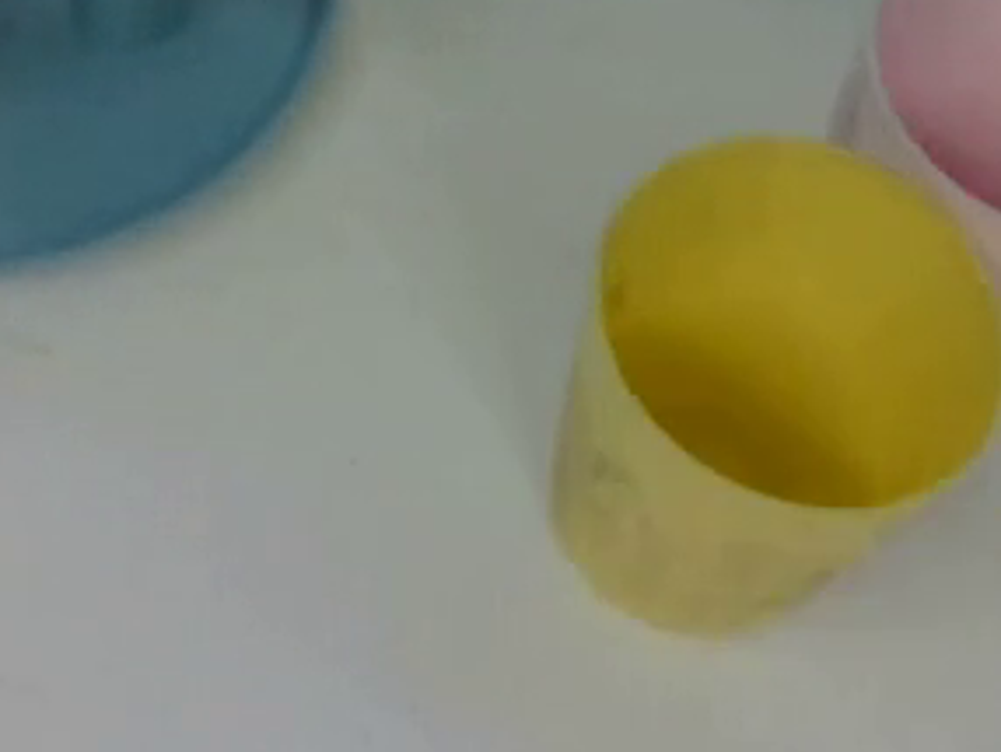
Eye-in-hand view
Suppose the image were accidentally flipped left-to-right. On which side of centre would the yellow cup then be, right or left?
Left.
Suppose I mirror this picture across its vertical axis. Would the yellow cup then appear on the right or left?
Left.
